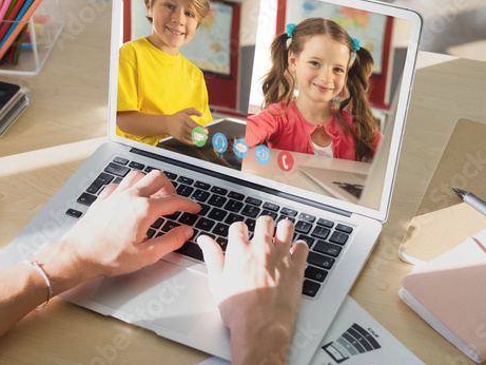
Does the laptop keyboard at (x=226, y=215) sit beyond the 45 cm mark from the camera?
Yes.
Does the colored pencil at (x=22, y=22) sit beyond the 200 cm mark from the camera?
No.
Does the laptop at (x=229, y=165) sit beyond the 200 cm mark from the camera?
No.
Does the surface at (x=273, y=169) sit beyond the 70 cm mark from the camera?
Yes.
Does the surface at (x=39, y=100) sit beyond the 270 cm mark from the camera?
No.
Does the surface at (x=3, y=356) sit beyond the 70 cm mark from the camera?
Yes.
